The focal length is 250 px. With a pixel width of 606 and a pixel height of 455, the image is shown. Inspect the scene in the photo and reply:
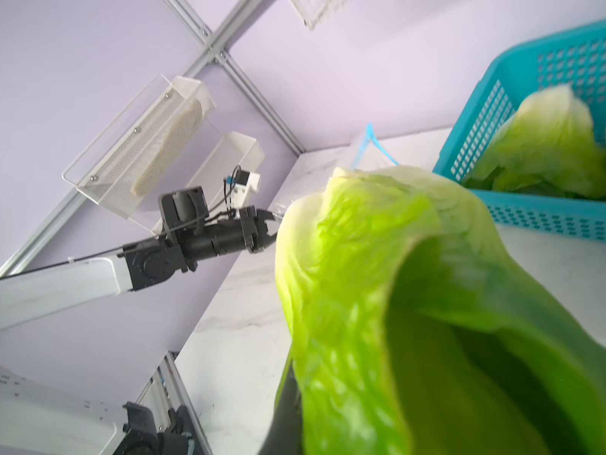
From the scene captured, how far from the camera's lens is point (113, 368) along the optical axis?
691mm

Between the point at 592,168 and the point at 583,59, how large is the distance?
156 millimetres

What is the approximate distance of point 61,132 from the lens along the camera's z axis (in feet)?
1.876

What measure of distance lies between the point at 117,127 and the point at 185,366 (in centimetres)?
57.2

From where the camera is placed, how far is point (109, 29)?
0.599m

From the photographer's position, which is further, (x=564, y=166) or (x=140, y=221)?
(x=140, y=221)

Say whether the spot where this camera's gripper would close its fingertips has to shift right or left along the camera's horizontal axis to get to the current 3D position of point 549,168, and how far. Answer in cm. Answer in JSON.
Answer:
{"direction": "right", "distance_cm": 28.1}

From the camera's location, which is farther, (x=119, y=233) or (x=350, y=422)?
(x=119, y=233)

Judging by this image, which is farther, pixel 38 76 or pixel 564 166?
pixel 38 76

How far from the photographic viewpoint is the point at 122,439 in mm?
410

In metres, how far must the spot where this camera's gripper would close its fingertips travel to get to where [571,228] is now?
0.358

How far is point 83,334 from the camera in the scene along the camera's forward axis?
2.117 ft

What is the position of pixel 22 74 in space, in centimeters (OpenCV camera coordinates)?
(-56.3, -28.7, 53.0)

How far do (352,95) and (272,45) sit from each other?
0.754 ft

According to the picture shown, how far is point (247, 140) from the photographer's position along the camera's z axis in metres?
0.689

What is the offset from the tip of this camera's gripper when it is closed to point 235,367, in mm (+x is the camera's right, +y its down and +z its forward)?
(-145, 226, 451)

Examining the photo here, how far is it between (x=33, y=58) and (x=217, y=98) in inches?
14.74

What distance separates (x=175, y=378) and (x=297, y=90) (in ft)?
2.550

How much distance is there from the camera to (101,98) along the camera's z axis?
60.4 centimetres

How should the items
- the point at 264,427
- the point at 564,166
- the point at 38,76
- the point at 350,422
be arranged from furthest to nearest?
the point at 38,76
the point at 264,427
the point at 564,166
the point at 350,422

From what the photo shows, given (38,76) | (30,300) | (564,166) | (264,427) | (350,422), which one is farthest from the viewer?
(38,76)

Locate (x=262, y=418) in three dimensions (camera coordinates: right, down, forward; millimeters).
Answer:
(-67, 300, 438)

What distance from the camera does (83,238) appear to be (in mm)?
615

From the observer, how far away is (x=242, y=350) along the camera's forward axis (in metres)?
0.560

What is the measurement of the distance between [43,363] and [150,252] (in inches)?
18.91

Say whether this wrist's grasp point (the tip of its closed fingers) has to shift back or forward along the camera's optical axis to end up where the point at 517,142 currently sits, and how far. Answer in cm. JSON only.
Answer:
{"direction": "forward", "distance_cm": 20.3}

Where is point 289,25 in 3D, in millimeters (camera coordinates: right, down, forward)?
(-29, -415, 554)
